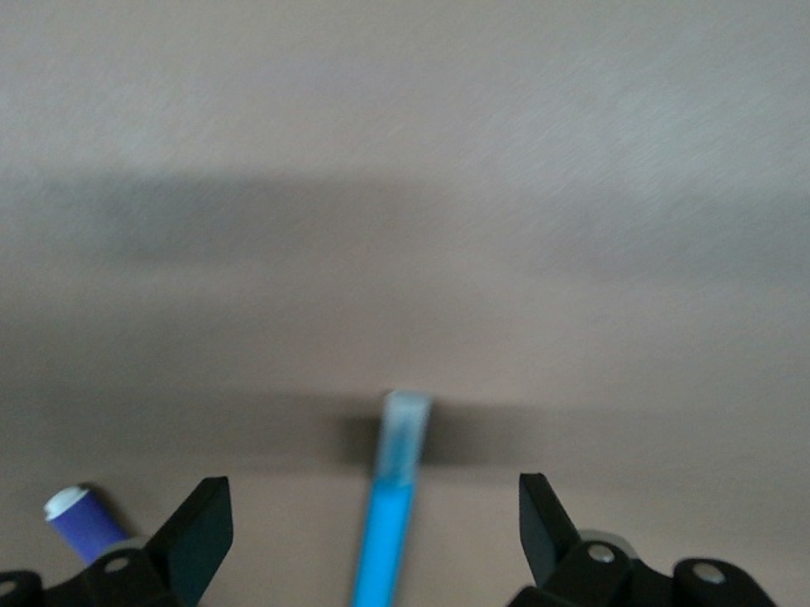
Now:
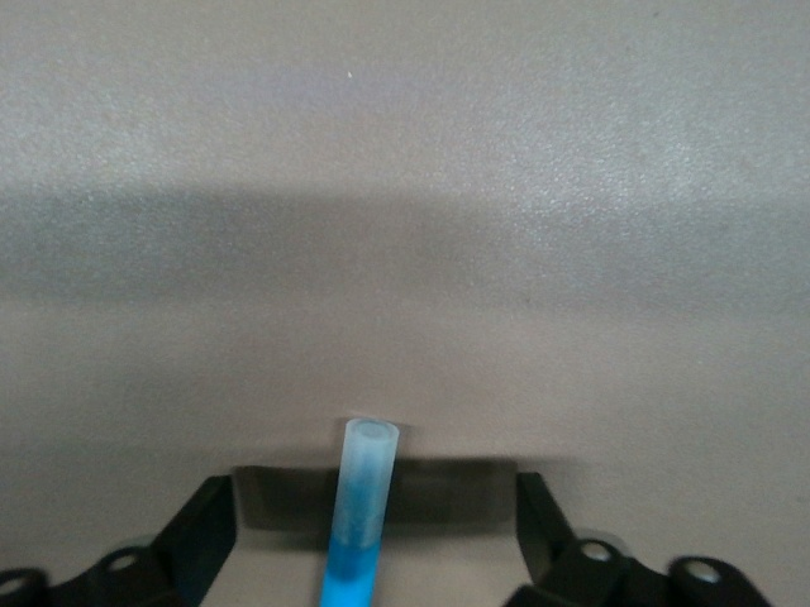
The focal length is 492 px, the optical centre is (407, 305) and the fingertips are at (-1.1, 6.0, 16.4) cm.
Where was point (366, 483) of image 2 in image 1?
[405, 437]
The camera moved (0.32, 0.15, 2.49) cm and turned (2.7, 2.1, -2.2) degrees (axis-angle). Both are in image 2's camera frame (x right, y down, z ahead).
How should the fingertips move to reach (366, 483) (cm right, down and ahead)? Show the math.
Same point in image 1: (405, 437)
Lens distortion: small, but the shift is too small to rely on once the turn is undone
Estimated depth ≈ 13.9 cm
Right of the camera = (x − centre x) × depth / focal length = (366 − 407) × 13.9 / 492 = -1.2 cm
Down from the camera = (y − centre y) × depth / focal length = (483 − 305) × 13.9 / 492 = 5.0 cm
From the fingertips = (right, down, depth) − fingertips = (-1.2, 5.0, 13.9) − (-1.1, 6.0, 16.4) = (-0.1, -1.0, -2.5) cm
Would the fingertips close on that exact spot? maybe
